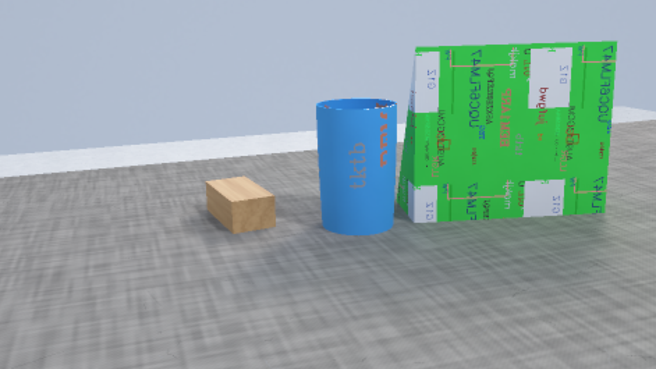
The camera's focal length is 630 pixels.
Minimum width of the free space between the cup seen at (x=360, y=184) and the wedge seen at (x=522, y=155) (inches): 0.4
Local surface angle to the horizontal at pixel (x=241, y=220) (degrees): 90
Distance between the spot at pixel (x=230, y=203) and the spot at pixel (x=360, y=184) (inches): 3.4
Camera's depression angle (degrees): 15
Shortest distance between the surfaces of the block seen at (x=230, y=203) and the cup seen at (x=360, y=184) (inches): 1.2
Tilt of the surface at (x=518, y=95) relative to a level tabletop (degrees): 90
